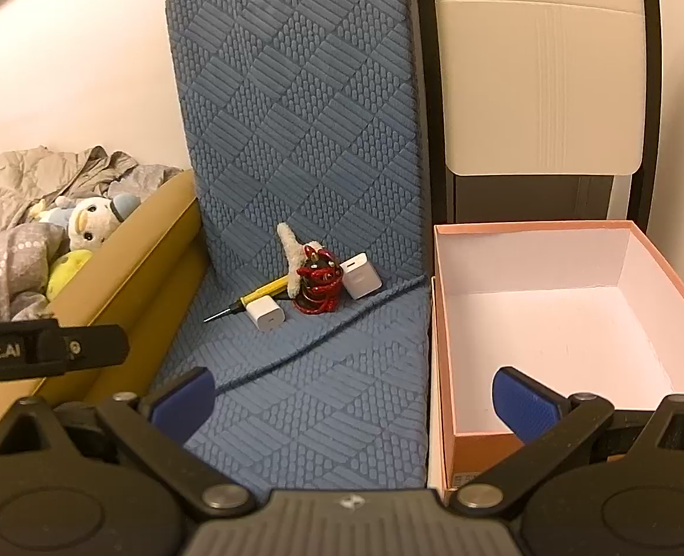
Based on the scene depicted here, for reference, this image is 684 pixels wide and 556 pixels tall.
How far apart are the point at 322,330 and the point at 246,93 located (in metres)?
0.345

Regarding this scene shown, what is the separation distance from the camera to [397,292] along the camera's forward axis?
614 mm

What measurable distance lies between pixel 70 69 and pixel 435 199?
1.043m

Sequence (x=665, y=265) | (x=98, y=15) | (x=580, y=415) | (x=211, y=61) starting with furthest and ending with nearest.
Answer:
1. (x=98, y=15)
2. (x=211, y=61)
3. (x=665, y=265)
4. (x=580, y=415)

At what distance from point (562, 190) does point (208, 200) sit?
0.818 m

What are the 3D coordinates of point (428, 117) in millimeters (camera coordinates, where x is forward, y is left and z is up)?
(488, -103, 194)

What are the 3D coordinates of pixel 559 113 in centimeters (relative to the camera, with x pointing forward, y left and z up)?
(43.9, -25.7, 19.6)

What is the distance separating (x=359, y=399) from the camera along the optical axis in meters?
0.477

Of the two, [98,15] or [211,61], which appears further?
[98,15]

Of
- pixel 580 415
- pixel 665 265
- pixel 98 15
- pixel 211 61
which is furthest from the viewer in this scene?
pixel 98 15

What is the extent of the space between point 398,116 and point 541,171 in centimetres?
19.2

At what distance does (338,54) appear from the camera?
0.492 m

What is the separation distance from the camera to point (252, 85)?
53.9cm

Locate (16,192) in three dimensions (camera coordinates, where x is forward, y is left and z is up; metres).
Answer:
(0.866, 0.848, 0.219)

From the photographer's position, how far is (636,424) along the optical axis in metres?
0.071

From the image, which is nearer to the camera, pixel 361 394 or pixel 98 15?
pixel 361 394

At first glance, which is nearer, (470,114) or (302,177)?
(470,114)

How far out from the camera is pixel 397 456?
411 millimetres

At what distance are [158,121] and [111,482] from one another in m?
1.102

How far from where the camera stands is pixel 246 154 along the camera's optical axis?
23.28 inches

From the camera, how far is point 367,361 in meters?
0.524

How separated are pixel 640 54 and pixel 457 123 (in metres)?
0.256

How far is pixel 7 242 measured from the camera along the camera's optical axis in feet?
1.826
